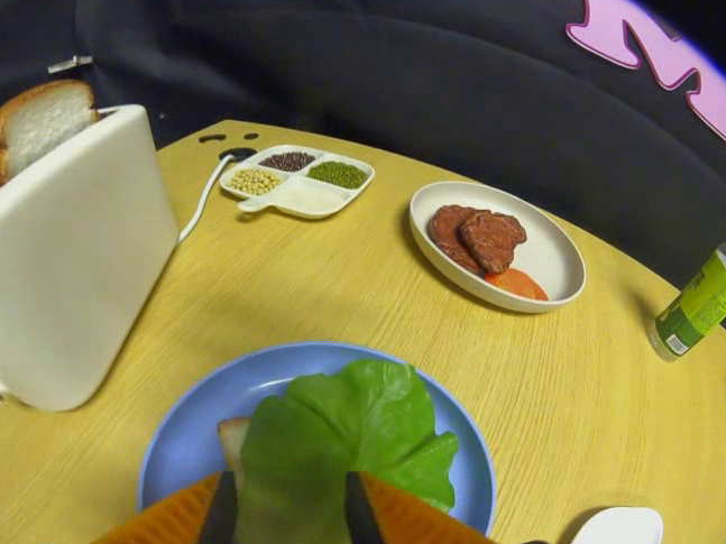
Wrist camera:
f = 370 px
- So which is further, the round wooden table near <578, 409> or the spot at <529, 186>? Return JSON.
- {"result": "spot at <529, 186>"}
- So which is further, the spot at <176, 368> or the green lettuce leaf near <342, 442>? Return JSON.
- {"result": "spot at <176, 368>"}
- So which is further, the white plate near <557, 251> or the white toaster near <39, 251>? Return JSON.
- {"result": "white plate"}
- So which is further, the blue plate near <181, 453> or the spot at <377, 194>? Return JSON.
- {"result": "spot at <377, 194>"}
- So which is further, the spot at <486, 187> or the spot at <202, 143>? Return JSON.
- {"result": "spot at <202, 143>"}
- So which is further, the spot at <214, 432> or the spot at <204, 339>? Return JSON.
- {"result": "spot at <204, 339>"}
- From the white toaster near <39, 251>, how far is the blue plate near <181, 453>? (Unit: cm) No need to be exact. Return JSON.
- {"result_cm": 15}
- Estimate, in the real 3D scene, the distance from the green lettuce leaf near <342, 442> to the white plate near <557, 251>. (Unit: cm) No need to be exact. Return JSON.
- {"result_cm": 36}
